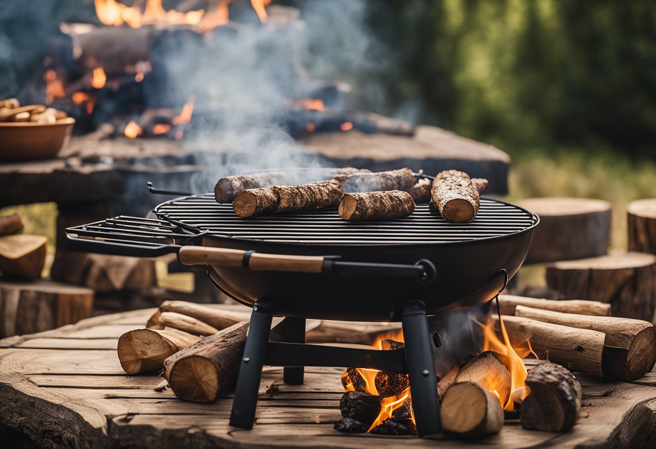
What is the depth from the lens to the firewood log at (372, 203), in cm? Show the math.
Edges: (338, 208), (415, 203)
Real size parallel to the image plane ≈ 28.5 cm
Apparent size = sqrt((415 - 338)^2 + (208 - 203)^2) = 77 px
Focal length ≈ 670 px
Depth = focal length * real size / apparent size = 670 * 28.5 / 77 = 248.0 cm
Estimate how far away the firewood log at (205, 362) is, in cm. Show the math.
Edges: (162, 371), (248, 326)
Real size parallel to the image plane ≈ 33.4 cm
Apparent size = sqrt((248 - 162)^2 + (371 - 326)^2) = 97 px
Depth = focal length * real size / apparent size = 670 * 33.4 / 97 = 230.7 cm
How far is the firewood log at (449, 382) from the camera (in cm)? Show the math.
Edges: (459, 366), (437, 392)
Real size parallel to the image plane ≈ 12.3 cm
Apparent size = sqrt((459 - 437)^2 + (392 - 366)^2) = 34 px
Depth = focal length * real size / apparent size = 670 * 12.3 / 34 = 242.4 cm
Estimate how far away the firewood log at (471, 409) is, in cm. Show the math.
Edges: (439, 409), (503, 409)
Real size parallel to the image plane ≈ 19.6 cm
Apparent size = 503 - 439 = 64 px
Depth = focal length * real size / apparent size = 670 * 19.6 / 64 = 205.2 cm
